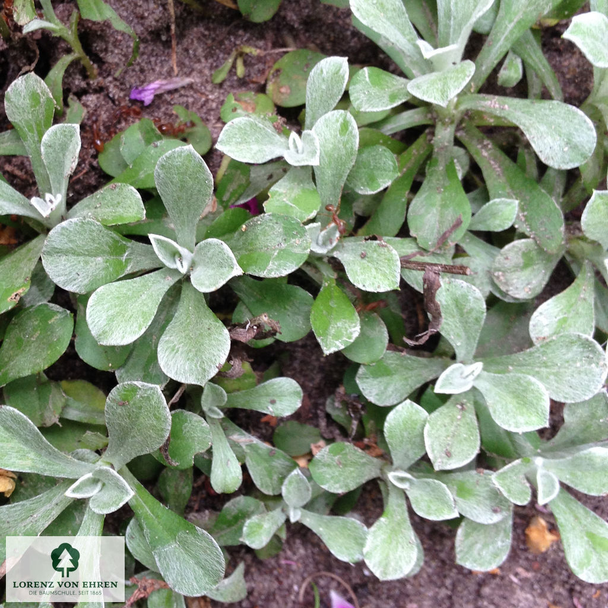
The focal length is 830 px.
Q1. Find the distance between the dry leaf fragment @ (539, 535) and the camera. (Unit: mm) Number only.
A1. 167

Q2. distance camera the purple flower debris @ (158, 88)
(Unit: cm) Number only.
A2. 16.2

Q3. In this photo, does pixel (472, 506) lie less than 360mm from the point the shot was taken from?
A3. yes

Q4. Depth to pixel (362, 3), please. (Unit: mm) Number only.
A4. 145

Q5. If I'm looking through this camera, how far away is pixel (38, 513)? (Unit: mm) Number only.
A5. 140

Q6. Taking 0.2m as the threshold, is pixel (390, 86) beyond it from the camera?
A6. no

